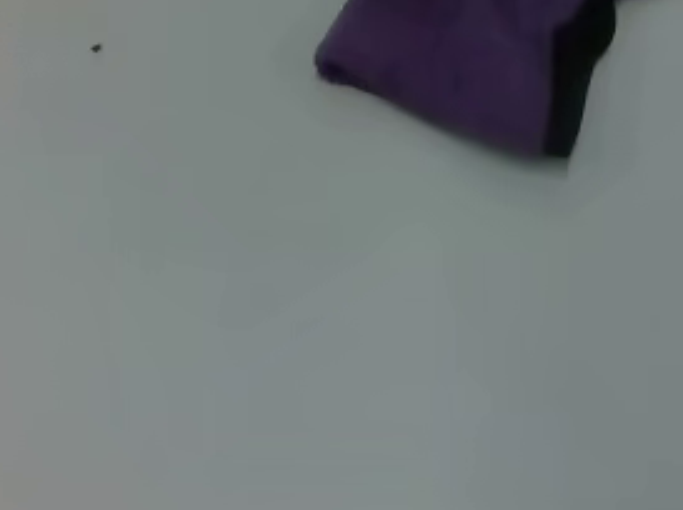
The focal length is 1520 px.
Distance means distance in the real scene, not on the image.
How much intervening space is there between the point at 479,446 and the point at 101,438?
0.13 metres

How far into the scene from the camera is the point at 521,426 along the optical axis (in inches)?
20.43

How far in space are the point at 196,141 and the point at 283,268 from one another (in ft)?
0.21

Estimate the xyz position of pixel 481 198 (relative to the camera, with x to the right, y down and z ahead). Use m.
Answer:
(0.052, -0.021, 0.564)

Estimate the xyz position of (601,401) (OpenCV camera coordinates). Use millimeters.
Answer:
(90, 51, 523)

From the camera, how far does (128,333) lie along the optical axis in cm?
53.9

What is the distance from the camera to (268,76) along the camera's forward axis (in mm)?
592

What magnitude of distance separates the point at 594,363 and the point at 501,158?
0.296 feet

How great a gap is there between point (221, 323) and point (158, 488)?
6.4 centimetres

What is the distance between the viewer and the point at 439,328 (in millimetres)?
537

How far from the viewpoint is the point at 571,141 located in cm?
56.7

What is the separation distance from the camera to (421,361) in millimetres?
531

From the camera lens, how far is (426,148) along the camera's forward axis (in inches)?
22.61

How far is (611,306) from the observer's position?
0.54 meters

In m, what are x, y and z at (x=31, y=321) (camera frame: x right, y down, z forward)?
(-0.109, 0.023, 0.542)

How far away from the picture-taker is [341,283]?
0.55 m

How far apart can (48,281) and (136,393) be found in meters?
0.06

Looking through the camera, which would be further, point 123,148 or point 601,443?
point 123,148

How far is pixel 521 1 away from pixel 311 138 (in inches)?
4.05

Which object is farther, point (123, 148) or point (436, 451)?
point (123, 148)
